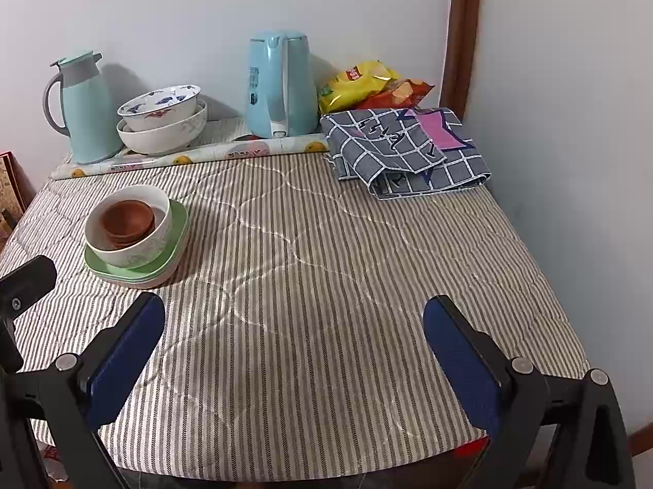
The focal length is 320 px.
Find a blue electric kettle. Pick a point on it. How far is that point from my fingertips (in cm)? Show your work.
Where the fingertips would meet: at (298, 294), depth: about 12.9 cm
Blue electric kettle: at (281, 84), depth: about 48.8 cm
Ahead = object depth - fingertip depth = 48.8 - 12.9 = 35.9 cm
Right of the fingertips: about -2.5 cm
Down from the fingertips: about -23.5 cm
Total distance = sqrt(ahead^2 + right^2 + down^2) = sqrt(35.9^2 + (-2.5)^2 + (-23.5)^2) = 43.0 cm
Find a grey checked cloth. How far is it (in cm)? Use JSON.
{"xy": [401, 152], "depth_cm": 51.1}
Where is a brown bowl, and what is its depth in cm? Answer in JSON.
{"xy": [128, 222], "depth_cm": 37.5}
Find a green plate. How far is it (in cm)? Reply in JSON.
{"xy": [154, 269], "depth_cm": 34.5}
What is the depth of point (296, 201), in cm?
48.0
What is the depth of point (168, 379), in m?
0.274
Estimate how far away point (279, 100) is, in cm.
50.3
